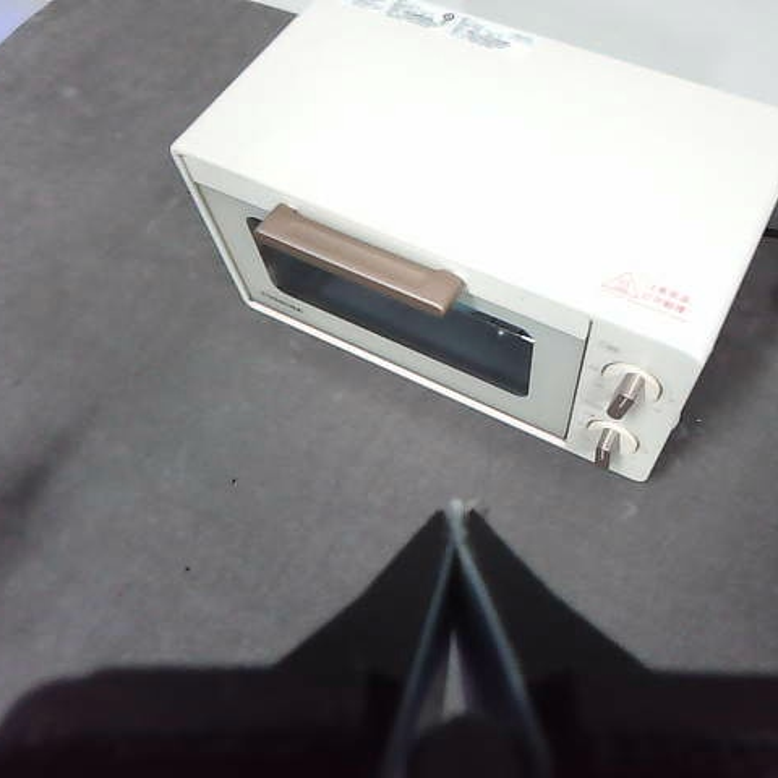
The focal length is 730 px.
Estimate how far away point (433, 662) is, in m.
0.098
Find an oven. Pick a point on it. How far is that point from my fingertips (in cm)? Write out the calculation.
Where the fingertips would meet: at (458, 527), depth ≈ 13.4 cm
Oven: at (495, 227), depth ≈ 42.8 cm
Forward = object depth - fingertip depth = 42.8 - 13.4 = 29.4 cm
Right of the fingertips ≈ 2.1 cm
Down from the fingertips ≈ -11.9 cm
Total distance = sqrt(forward^2 + right^2 + down^2) = sqrt(29.4^2 + 2.1^2 + (-11.9)^2) = 31.8 cm
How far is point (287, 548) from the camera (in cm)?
54.7
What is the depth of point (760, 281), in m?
0.659
